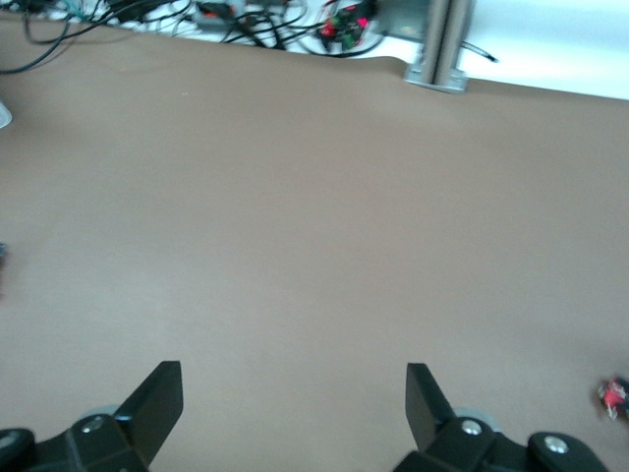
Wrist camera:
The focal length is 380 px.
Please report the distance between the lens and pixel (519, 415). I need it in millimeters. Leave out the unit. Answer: 340
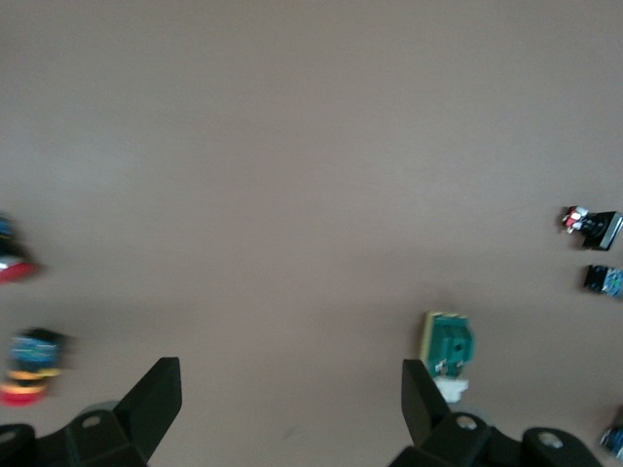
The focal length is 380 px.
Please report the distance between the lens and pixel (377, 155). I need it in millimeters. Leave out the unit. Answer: 461
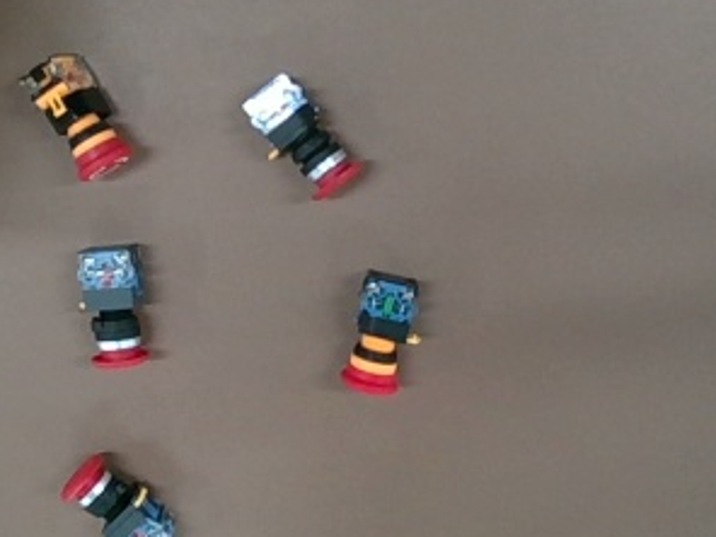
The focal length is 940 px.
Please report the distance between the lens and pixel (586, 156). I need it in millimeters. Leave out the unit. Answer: 608
